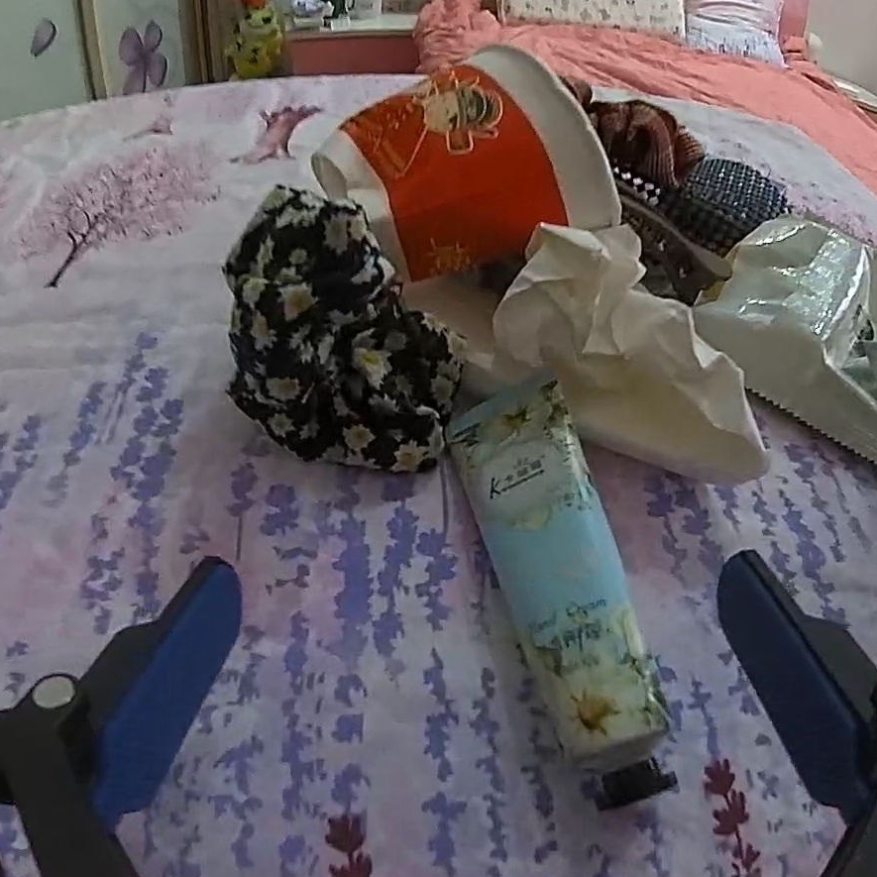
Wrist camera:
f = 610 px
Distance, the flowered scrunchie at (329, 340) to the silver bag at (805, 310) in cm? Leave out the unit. 16.6
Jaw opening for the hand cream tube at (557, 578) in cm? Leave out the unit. 2.8
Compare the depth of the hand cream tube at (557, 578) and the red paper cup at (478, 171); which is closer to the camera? hand cream tube
